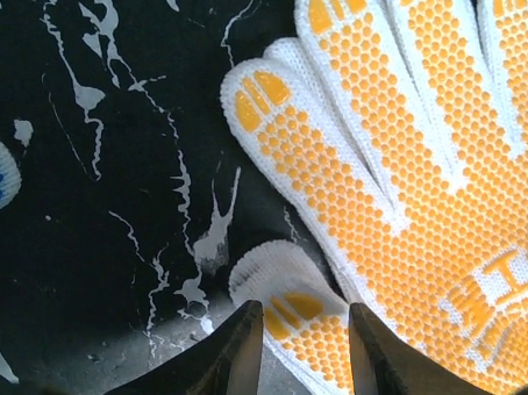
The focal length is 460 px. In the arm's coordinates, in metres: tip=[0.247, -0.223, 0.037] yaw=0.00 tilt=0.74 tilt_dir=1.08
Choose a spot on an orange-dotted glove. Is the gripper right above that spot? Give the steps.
Orange-dotted glove: at (400, 122)
Spot straight below the gripper: (290, 299)
Offset right in the image ≈ 0.039 m
Offset up in the image ≈ 0.061 m
Image right, in the arm's axes = (cos(yaw), sin(yaw)) = (cos(0.00), sin(0.00)) = (1.000, 0.000)
Image up, in the arm's axes = (-sin(yaw), cos(yaw)) = (0.000, 1.000)
Move = offset right * image right + offset up * image up = 0.039 * (1.000, 0.000) + 0.061 * (0.000, 1.000) = (0.039, 0.061) m
Goal = tip + move = (0.247, -0.223) + (0.039, 0.061) = (0.286, -0.162) m
Length of the move = sqrt(0.039^2 + 0.061^2) = 0.072 m
Lined up (within 0.02 m)? 0.072 >= 0.02, so no
